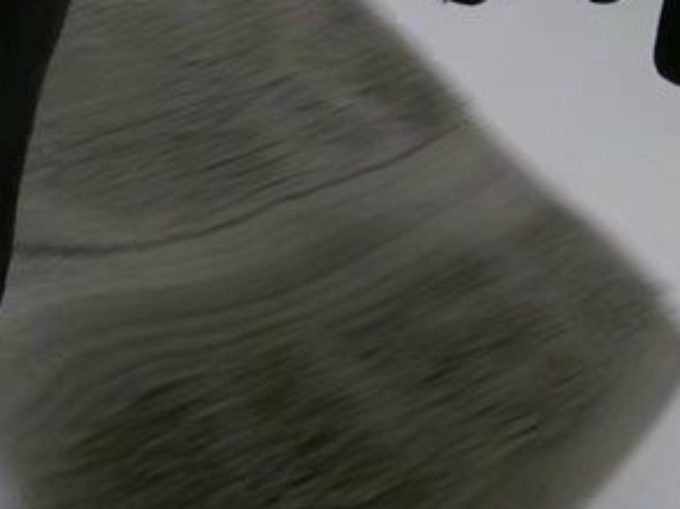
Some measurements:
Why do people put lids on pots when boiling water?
A lid traps heat, so the water boils sooner and uses less energy.
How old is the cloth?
The photo can't show how old the cloth is.
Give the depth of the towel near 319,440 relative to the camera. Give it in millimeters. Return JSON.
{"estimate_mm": 338}
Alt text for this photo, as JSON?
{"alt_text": "Blurry close-up of a dark grey-green, towel-like cloth on a pale surface, with black shapes at the edges."}
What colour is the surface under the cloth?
The surface is a pale grey or white.
